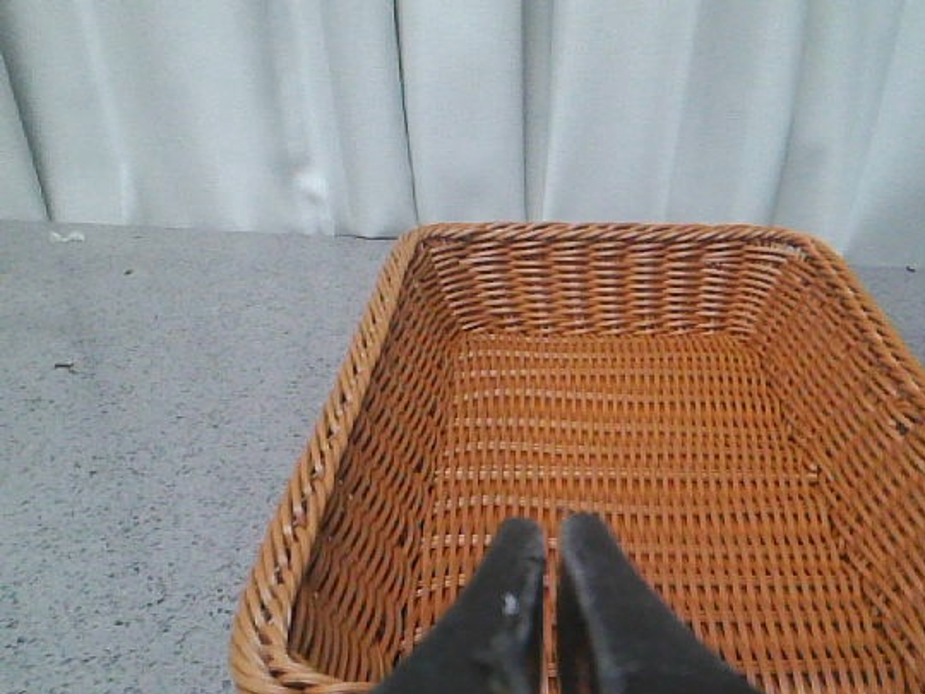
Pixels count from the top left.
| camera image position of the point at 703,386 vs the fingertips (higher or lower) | higher |
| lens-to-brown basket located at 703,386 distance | 0.440 meters |
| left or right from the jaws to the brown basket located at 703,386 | right |
